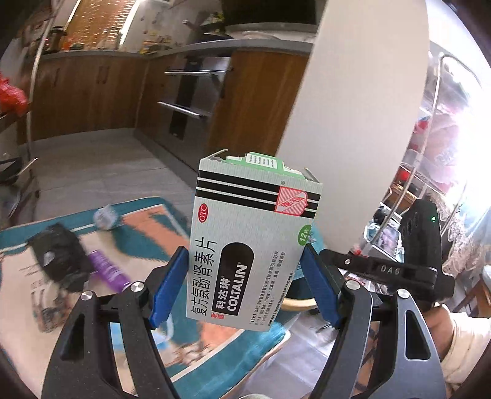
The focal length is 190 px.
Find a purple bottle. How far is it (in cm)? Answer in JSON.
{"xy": [109, 270], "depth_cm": 21.6}
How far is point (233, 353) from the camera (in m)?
0.194
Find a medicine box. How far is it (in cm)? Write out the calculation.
Location: (252, 245)
Opposite edges: (191, 230), (302, 251)
Size in the image = sqrt((302 - 191)**2 + (251 - 230)**2) = 113 px
Actual size ~ 6.7 cm
Distance from the camera = focal length * actual size / size in the image = 190 * 6.7 / 113 = 11.3 cm
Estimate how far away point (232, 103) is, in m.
0.709
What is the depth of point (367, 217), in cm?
38.7
